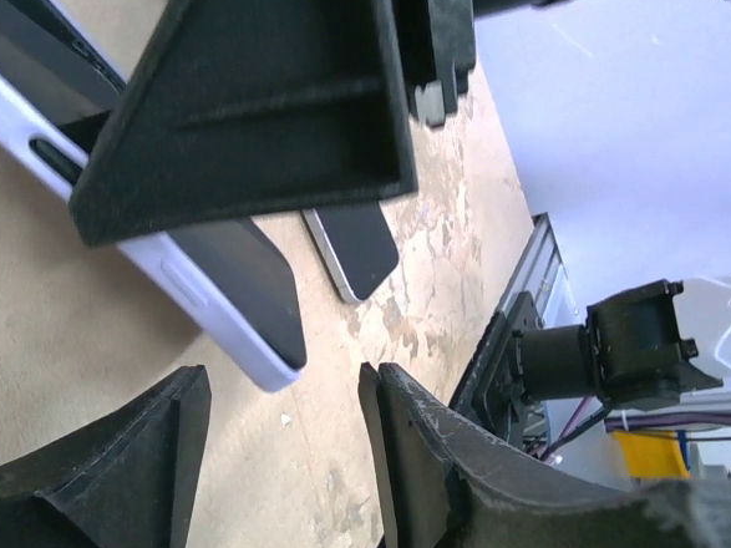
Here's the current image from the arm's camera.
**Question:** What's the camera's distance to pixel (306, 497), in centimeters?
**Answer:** 24.3

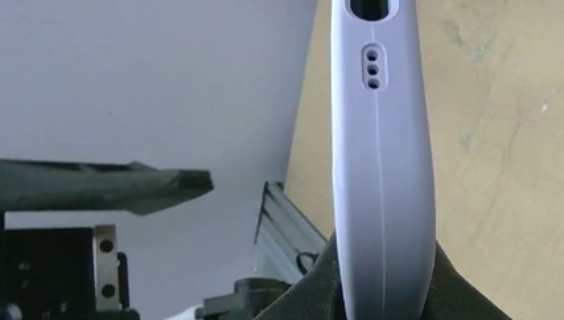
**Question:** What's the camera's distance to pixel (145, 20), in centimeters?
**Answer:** 70.6

